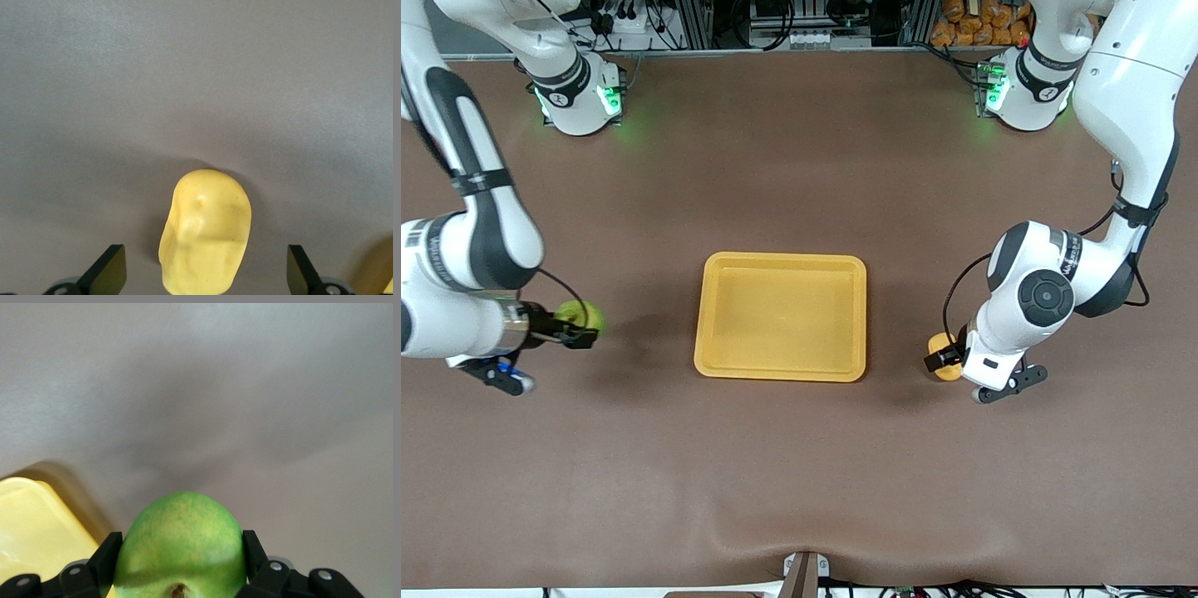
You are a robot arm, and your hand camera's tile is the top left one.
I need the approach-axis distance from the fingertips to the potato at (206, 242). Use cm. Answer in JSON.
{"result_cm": 1.6}
